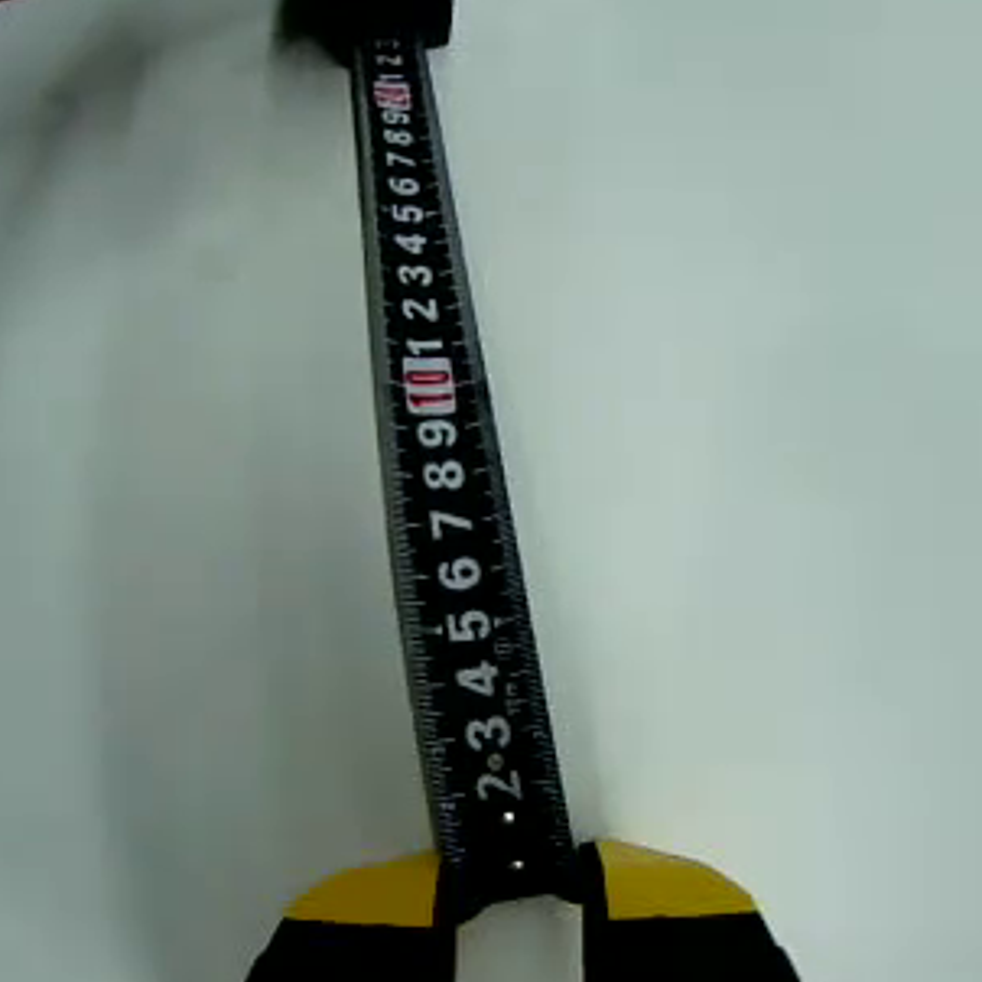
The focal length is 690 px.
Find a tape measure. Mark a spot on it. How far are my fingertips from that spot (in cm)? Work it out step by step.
Where the fingertips would meet: pixel (546, 844), depth ≈ 12.5 cm
Tape measure: pixel (476, 690), depth ≈ 11.5 cm
Forward = object depth − fingertip depth = 11.5 − 12.5 = -1.0 cm
Right of the fingertips ≈ -1.3 cm
Down from the fingertips ≈ -3.4 cm
Straight-line distance = √(forward² + right² + down²) = √((-1.0)² + (-1.3)² + (-3.4)²) = 3.8 cm
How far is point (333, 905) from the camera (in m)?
0.085
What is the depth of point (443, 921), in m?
0.087
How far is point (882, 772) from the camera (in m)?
0.125
